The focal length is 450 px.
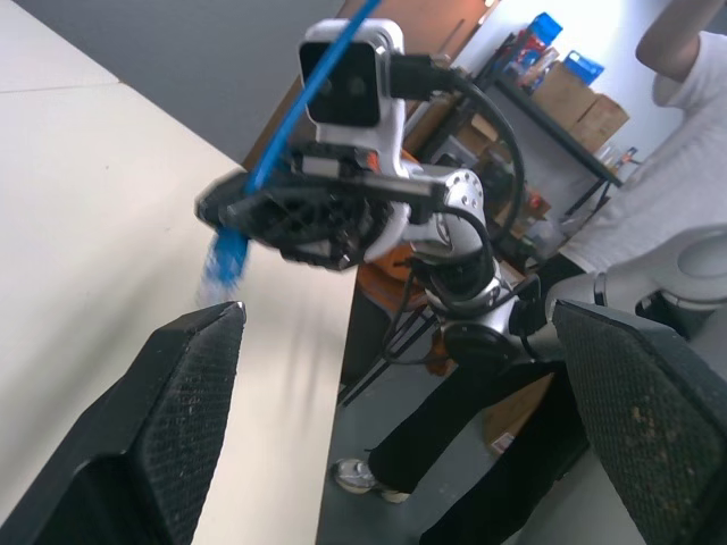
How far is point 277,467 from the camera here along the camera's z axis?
0.301 meters

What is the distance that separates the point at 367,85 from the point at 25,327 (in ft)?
0.763

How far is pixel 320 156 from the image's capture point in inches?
8.55

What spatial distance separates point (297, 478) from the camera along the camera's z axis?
30.5 cm

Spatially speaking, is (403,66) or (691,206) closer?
(403,66)

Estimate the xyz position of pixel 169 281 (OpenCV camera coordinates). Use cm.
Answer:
(-15.7, 0.5, 36.3)

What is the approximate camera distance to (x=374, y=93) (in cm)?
21.0

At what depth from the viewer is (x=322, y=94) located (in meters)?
0.222

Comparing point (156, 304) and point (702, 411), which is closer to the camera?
point (702, 411)

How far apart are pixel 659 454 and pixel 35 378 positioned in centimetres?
27.8

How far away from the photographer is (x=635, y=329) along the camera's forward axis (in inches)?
3.02

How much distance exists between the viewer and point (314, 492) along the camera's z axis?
30.5cm

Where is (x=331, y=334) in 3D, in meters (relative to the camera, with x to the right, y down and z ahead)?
(-0.034, 0.063, 0.472)

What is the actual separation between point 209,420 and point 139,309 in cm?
27.5

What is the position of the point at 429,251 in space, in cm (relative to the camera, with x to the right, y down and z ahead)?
(4.9, -1.7, 33.0)

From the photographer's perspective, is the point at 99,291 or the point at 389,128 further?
the point at 99,291

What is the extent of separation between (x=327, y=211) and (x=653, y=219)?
0.894 m

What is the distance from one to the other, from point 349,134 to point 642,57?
95.3 cm

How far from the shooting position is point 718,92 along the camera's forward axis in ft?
2.829

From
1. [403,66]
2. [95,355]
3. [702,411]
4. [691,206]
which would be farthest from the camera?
[691,206]

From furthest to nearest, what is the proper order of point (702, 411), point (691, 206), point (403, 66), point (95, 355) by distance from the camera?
point (691, 206)
point (95, 355)
point (403, 66)
point (702, 411)

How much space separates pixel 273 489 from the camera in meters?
0.285

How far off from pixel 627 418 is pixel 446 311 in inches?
11.93
